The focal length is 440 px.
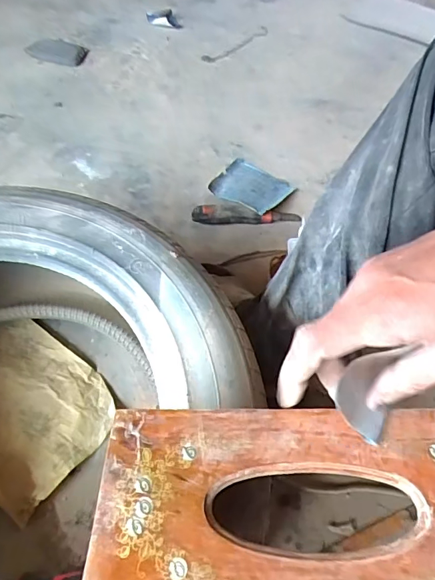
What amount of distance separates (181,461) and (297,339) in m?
0.114

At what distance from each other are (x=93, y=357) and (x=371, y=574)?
48.7 cm

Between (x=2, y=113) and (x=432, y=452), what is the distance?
0.999 metres

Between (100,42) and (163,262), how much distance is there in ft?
2.854

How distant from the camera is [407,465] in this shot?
10.42 inches

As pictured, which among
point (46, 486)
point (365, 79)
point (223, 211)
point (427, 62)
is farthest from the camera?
point (365, 79)

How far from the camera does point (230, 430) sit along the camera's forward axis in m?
0.290

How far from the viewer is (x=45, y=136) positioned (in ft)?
2.918

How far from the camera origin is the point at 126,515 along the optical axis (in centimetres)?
26.8

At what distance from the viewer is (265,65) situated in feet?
3.582

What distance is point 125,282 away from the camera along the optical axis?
481 mm

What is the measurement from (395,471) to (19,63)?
1119mm

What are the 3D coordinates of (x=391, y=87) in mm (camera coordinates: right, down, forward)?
(416, -484, 1049)

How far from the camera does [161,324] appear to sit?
44.9 centimetres

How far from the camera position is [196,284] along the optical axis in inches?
18.39

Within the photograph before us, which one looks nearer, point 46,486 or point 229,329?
point 229,329

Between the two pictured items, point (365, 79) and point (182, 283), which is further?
point (365, 79)

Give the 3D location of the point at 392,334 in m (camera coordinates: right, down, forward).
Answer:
(0.089, 0.022, 0.223)

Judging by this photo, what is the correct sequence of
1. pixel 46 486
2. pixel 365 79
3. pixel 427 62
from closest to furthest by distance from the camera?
1. pixel 427 62
2. pixel 46 486
3. pixel 365 79

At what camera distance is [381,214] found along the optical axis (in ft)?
1.458

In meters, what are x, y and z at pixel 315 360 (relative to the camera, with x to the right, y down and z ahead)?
(0.052, 0.038, 0.235)

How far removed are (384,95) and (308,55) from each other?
0.225m

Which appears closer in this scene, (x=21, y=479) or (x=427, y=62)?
(x=427, y=62)
